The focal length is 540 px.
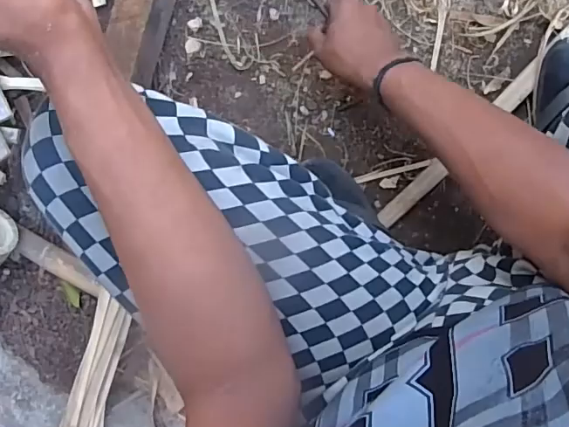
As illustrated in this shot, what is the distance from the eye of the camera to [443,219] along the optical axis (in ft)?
2.135

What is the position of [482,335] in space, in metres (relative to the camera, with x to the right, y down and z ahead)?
(0.122, 0.078, 0.311)

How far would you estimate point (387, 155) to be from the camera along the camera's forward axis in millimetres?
650

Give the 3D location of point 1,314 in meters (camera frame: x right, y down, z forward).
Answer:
(-0.486, 0.188, 0.832)

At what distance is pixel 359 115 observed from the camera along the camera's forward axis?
0.658m

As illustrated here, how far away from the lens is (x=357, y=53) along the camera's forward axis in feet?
1.595

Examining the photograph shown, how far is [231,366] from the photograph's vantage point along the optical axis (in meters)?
0.343

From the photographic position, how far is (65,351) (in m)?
0.783

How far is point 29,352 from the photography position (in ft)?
2.641

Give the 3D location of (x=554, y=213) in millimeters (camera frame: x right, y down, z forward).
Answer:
(179, 4, 325)

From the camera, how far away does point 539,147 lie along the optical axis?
357 millimetres

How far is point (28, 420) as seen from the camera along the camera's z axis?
0.752 metres
